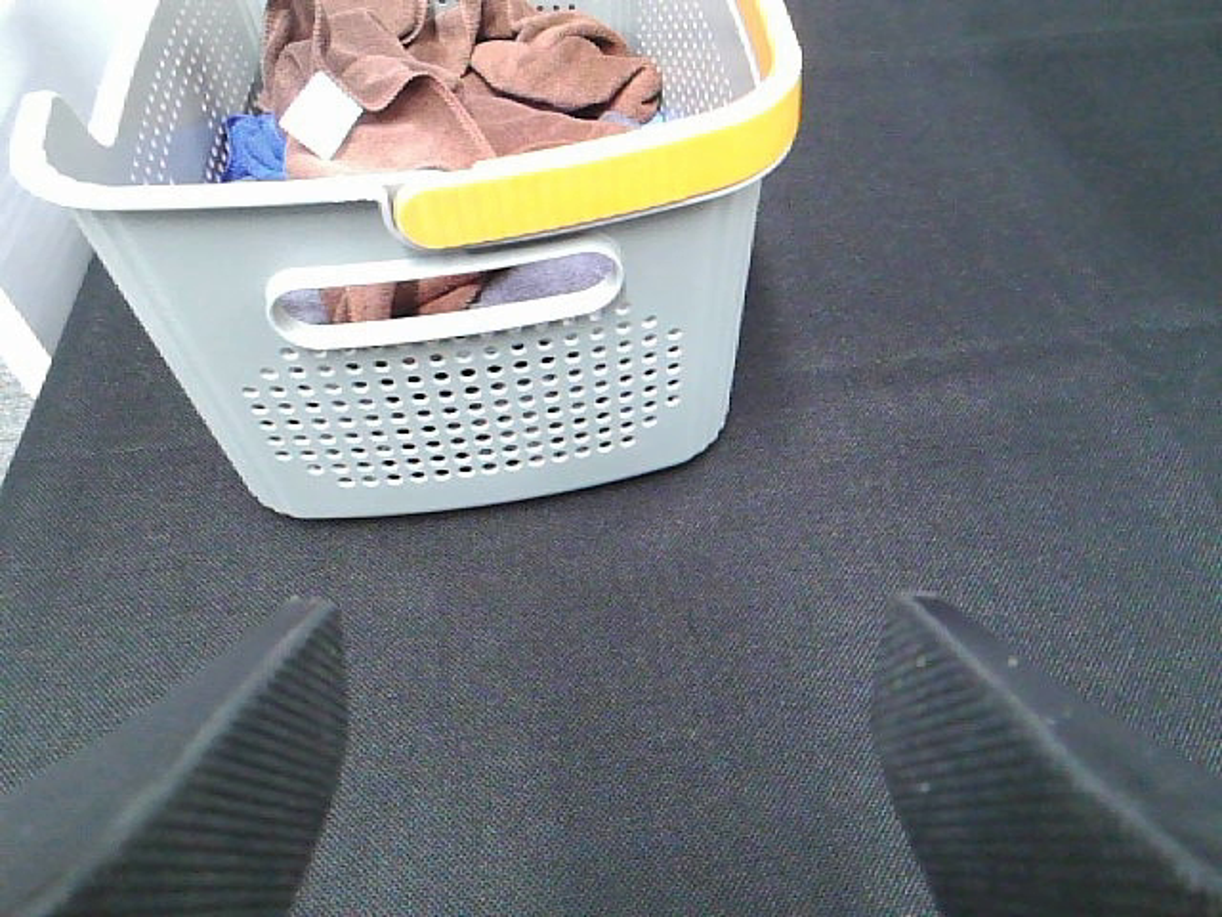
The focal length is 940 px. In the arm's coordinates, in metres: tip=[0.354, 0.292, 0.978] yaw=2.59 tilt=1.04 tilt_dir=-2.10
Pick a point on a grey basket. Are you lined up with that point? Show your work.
Grey basket: pixel (476, 392)
Where the gripper would land, going straight down: below the picture
Gap right in the picture ≈ -0.055 m
Gap up in the picture ≈ 0.189 m
Picture right, in the arm's axes = (cos(yaw), sin(yaw)) = (cos(2.59), sin(2.59)) = (-0.852, 0.524)
Picture up, in the arm's axes = (-sin(yaw), cos(yaw)) = (-0.524, -0.852)
Move = gap right × picture right + gap up × picture up = -0.055 × (-0.852, 0.524) + 0.189 × (-0.524, -0.852) = (-0.052, -0.190) m
Goal = tip + move = (0.354, 0.292) + (-0.052, -0.190) = (0.302, 0.102) m
Length of the move = √((-0.052)² + (-0.190)²) = 0.197 m
Lined up (within 0.02 m)? 0.197 ≥ 0.02, so no
